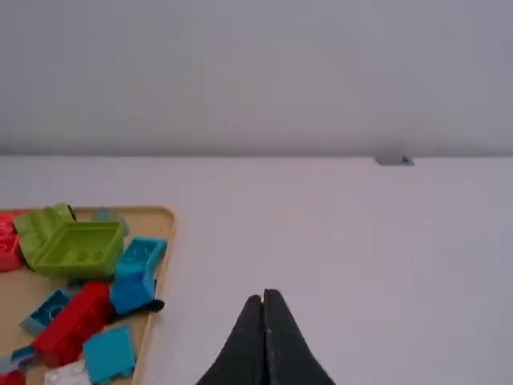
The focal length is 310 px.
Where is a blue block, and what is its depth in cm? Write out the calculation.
Position in the image: (132, 276)
Opposite edges: (116, 271), (155, 280)
Size in the image = √((155 − 116)² + (280 − 271)²) = 40 px
Physical size ≈ 4.0 cm
Distance from the camera = focal length × physical size ÷ size in the image = 310 × 4.0 ÷ 40 = 31.0 cm
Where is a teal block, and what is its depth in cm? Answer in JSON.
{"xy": [109, 354], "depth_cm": 23.8}
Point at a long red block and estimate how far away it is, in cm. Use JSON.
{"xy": [77, 325], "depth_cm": 25.2}
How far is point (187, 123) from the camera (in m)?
0.553
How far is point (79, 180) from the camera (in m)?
0.488
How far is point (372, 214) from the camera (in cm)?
42.8
